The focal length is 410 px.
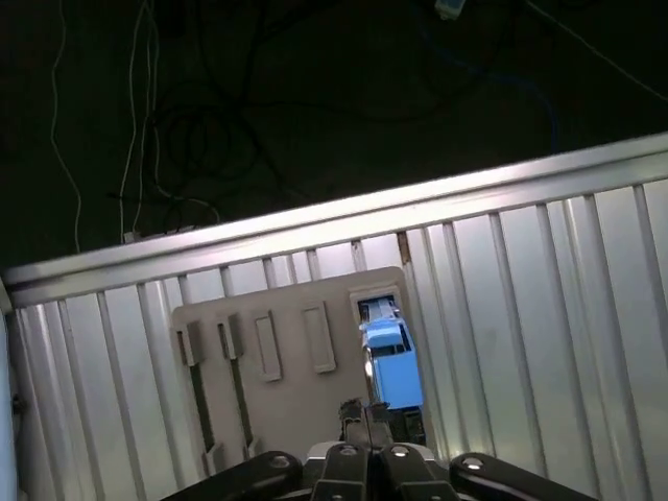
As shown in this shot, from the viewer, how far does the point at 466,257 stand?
353 mm

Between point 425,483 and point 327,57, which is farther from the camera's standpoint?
point 327,57

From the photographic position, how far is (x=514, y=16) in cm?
113.7

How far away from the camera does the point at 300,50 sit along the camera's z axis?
118.1 cm

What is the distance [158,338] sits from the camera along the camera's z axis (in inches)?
14.71

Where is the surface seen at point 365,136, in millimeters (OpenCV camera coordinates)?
(92, -340, 1176)

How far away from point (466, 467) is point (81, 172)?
1.451 metres

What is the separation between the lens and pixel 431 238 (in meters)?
0.354

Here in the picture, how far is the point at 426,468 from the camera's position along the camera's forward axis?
0.105m

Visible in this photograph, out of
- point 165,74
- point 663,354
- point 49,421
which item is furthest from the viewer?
point 165,74

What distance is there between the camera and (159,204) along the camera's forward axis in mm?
1241

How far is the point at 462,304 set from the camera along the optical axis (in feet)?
1.165

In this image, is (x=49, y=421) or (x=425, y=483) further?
(x=49, y=421)

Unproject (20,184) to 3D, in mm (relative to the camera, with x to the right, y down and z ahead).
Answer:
(-989, -225, 1288)

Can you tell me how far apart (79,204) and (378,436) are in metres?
1.407

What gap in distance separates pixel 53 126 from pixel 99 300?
1.196 m

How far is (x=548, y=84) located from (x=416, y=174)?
1.443 ft

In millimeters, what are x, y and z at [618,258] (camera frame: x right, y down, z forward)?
(239, 2, 343)

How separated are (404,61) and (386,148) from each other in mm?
252

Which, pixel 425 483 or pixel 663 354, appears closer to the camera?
pixel 425 483

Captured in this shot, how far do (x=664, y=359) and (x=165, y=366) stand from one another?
43.1cm

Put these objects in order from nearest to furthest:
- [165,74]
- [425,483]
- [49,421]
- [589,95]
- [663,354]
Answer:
[425,483] → [663,354] → [49,421] → [589,95] → [165,74]

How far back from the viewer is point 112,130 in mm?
1252
